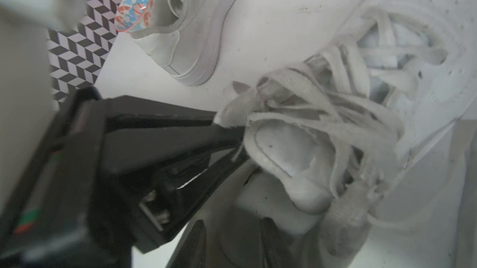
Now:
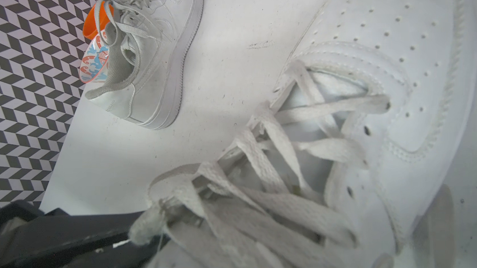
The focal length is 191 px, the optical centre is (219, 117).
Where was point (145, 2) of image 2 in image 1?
out of view
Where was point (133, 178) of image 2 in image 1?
hidden
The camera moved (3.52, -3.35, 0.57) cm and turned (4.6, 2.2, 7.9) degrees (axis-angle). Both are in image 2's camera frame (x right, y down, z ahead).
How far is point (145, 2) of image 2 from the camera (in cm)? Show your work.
Same point in image 1: out of view, so can't triangulate
Estimated depth ≈ 26.3 cm
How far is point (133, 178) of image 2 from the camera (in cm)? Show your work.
Same point in image 1: hidden, so can't triangulate
Estimated depth ≈ 30.9 cm
